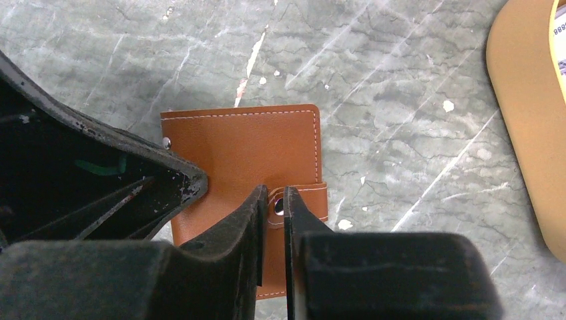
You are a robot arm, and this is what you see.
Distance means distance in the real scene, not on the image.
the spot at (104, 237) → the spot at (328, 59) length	0.136 m
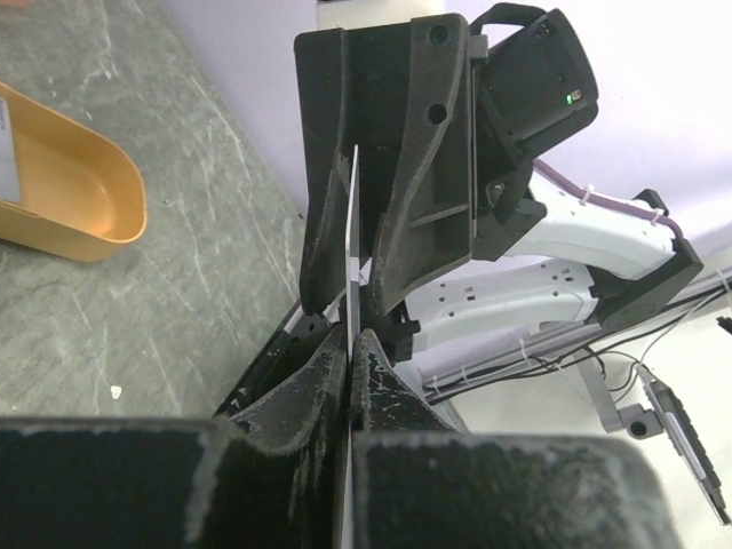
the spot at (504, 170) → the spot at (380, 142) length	0.128 m
